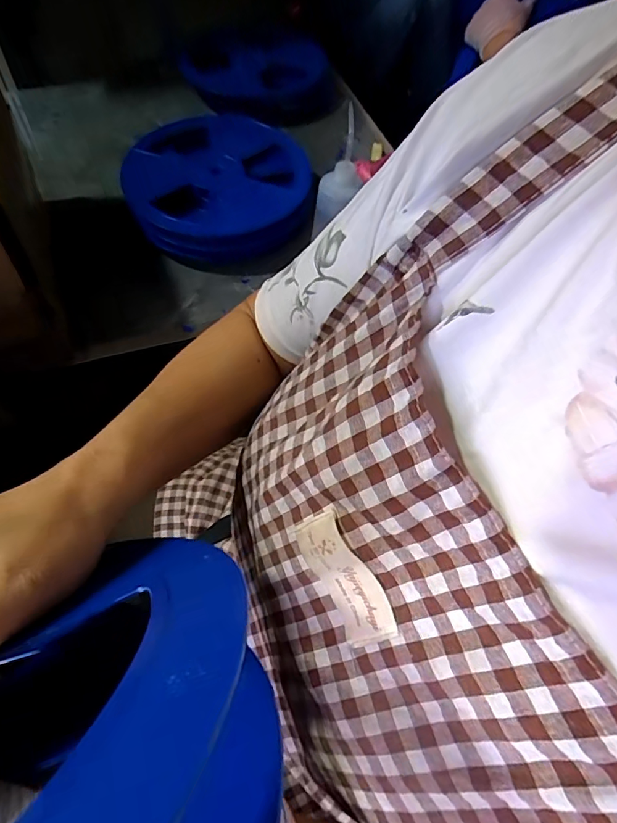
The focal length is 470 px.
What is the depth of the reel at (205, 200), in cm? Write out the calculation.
Endpoints: (121, 187), (315, 187)
Physical size: about 35.4 cm
Size in the image = 315 - 121 = 194 px
Distance from the camera = focal length * physical size / size in the image = 470 * 35.4 / 194 = 85.8 cm
